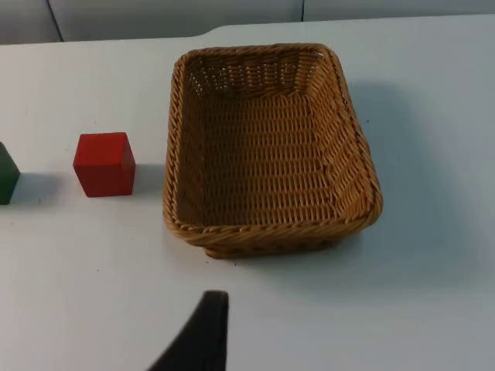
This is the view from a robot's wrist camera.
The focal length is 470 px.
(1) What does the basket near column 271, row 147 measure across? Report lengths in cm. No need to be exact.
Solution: It measures about 20 centimetres.
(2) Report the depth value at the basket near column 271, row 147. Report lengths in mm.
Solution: It's roughly 557 millimetres from the lens.
